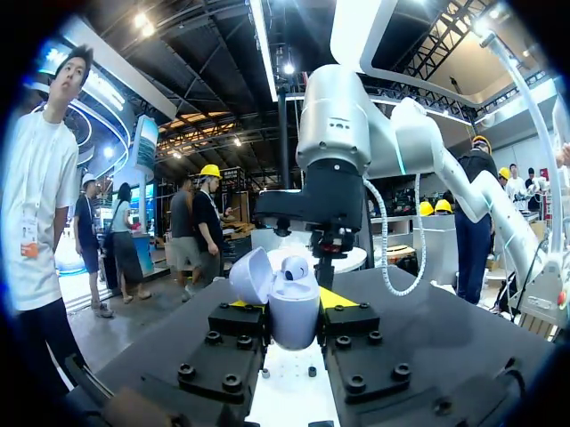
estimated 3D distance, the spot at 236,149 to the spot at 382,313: 631.9 centimetres
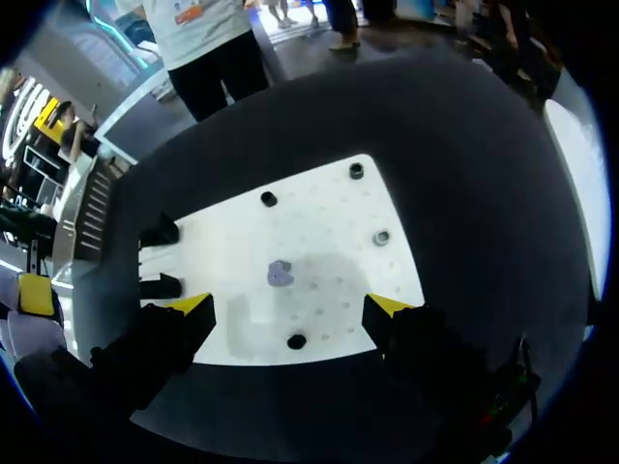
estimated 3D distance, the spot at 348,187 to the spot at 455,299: 13.0 centimetres
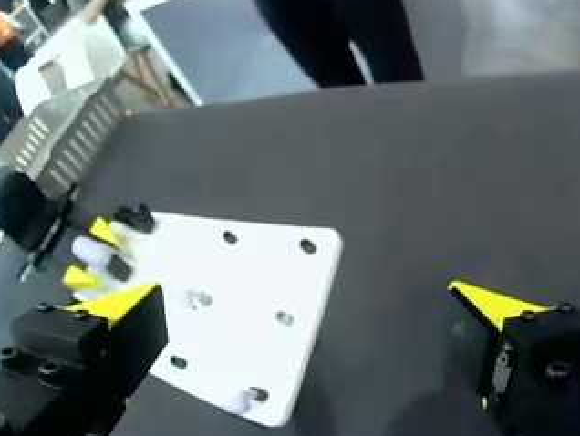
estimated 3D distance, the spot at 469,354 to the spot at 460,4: 190.9 centimetres
